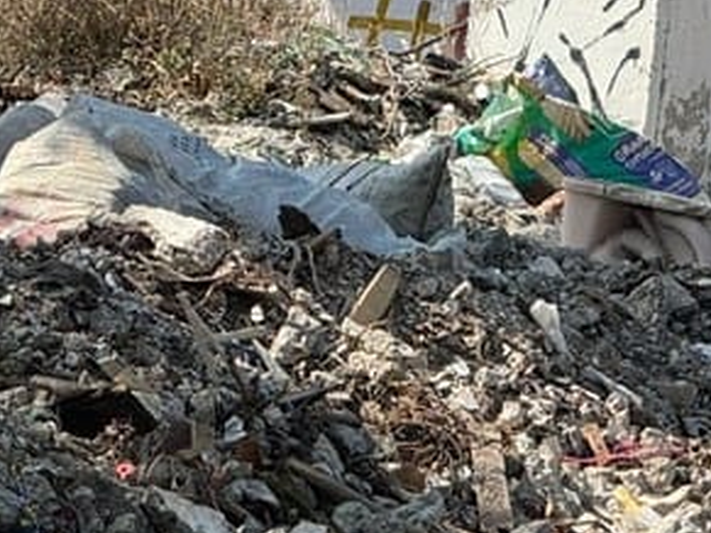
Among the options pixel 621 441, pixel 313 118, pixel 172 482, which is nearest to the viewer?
pixel 172 482

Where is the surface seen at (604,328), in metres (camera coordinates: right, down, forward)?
(0.91, 0.23, 21.17)

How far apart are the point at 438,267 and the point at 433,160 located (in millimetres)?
2070

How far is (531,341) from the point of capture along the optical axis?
1980cm

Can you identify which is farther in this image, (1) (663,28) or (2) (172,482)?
(1) (663,28)

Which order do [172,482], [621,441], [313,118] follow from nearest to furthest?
[172,482]
[621,441]
[313,118]

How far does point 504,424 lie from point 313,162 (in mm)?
7513

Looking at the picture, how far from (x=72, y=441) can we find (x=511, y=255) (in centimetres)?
694

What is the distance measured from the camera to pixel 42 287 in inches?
688

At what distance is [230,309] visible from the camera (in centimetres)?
1871

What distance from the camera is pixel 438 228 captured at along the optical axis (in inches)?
903

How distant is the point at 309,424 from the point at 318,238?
352cm

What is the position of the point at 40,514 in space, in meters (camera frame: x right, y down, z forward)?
(-0.78, 0.61, 14.25)

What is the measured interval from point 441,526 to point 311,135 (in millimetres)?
11134

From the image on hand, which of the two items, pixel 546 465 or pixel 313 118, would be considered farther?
pixel 313 118

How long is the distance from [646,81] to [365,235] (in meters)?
7.09

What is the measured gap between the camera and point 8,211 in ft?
65.5

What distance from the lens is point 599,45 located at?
2874 centimetres

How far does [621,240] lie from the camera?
24.2m

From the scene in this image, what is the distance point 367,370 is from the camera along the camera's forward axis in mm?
18213

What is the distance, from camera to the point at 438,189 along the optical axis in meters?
23.0

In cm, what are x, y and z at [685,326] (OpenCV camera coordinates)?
(126, 23, 2202)
